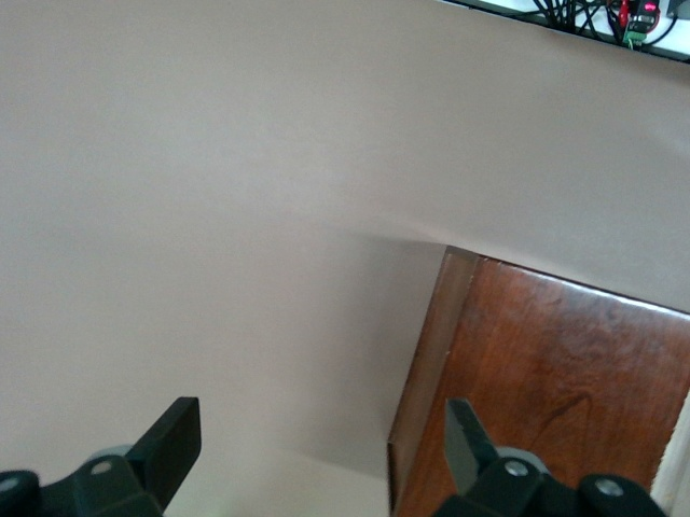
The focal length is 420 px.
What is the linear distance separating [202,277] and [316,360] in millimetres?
234

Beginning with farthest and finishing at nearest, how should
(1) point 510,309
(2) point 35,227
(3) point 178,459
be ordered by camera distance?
(2) point 35,227, (1) point 510,309, (3) point 178,459

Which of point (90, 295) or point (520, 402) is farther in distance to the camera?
point (90, 295)

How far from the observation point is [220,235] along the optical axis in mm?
683

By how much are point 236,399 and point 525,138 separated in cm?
62.7

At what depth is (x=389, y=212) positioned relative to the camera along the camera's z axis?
0.66 m

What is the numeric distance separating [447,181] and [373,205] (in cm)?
12.1

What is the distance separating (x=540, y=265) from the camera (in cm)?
64.8

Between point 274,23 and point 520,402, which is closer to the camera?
point 520,402

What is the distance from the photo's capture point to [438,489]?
18.55 inches

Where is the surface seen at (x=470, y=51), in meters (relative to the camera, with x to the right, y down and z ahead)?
(0.185, -0.322, 0.630)

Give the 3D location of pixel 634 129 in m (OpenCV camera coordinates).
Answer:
(0.430, -0.201, 0.622)

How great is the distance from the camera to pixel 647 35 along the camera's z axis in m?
0.61

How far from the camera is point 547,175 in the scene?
2.089ft

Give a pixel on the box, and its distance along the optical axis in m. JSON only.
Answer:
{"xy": [561, 367], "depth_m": 0.449}

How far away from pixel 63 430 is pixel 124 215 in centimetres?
40.0

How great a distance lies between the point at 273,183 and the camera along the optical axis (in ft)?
2.20

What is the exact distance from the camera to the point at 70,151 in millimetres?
690
